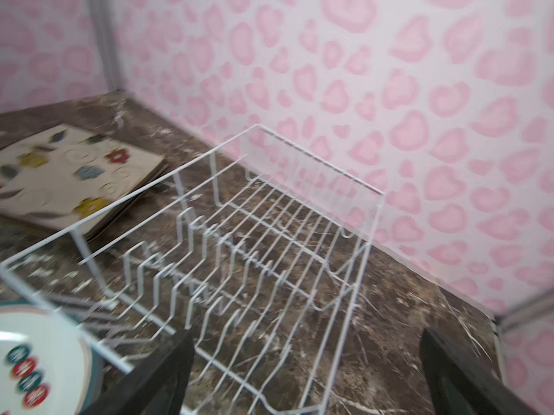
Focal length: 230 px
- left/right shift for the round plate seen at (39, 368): Left 28.9 centimeters.
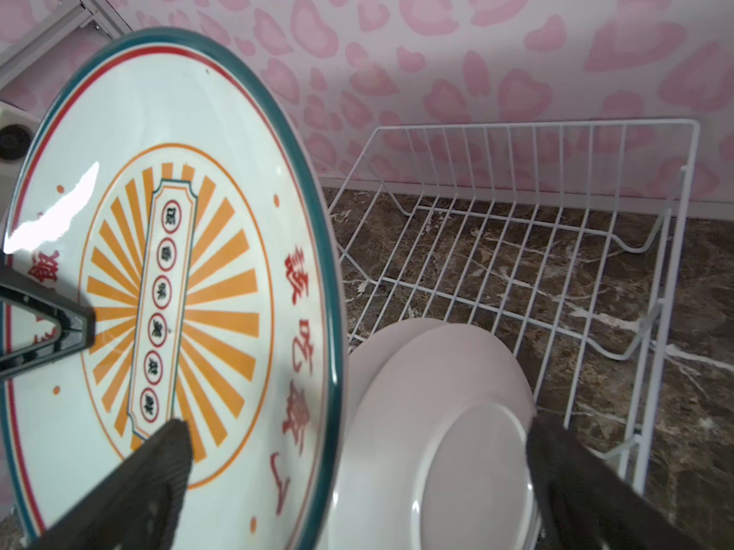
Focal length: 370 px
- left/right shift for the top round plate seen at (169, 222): Left 7.7 centimeters.
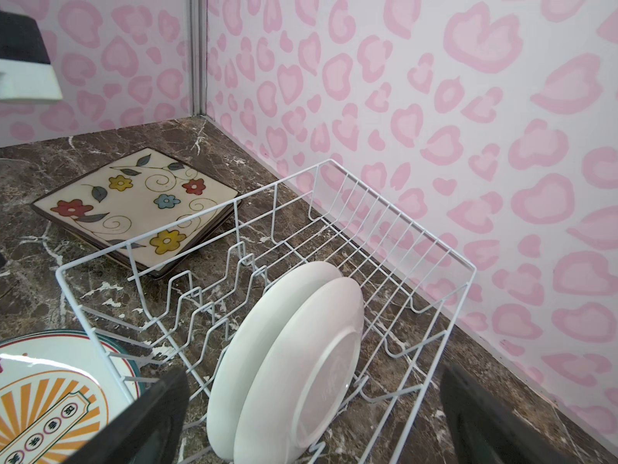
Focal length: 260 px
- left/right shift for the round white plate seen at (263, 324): Left 4.1 centimeters.
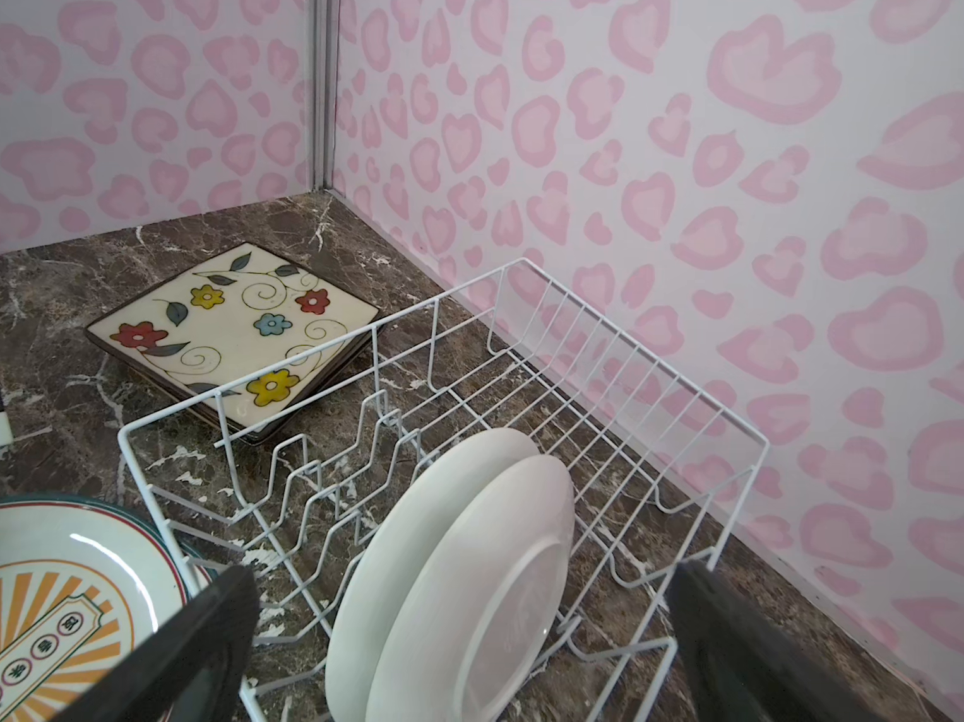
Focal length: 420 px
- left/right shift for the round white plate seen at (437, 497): Left 1.4 centimeters.
